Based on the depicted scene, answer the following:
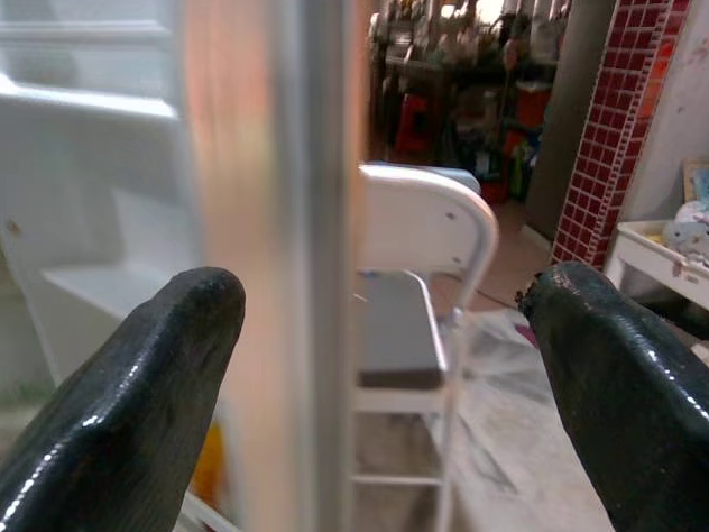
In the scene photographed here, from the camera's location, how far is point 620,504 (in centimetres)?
7.0

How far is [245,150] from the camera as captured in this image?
0.273m

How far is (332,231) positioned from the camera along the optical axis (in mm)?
329

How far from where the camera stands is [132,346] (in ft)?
0.221

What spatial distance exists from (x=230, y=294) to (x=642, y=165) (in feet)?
4.808

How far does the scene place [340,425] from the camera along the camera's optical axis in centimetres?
41.9

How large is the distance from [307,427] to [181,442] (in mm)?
366

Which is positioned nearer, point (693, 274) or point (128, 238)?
point (128, 238)

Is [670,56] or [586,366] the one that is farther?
[670,56]

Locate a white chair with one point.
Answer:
(417,280)

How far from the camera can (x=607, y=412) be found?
72 mm

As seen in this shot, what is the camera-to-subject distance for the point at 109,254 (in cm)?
52.8

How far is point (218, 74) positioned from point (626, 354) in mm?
246

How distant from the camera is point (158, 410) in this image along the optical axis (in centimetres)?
6.4

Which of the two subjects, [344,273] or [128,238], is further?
[128,238]

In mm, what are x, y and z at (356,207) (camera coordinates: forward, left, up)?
(327, -1, 42)

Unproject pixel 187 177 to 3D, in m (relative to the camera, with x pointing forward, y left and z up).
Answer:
(0.272, 0.100, 0.053)

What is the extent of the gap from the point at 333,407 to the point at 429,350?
1.352ft
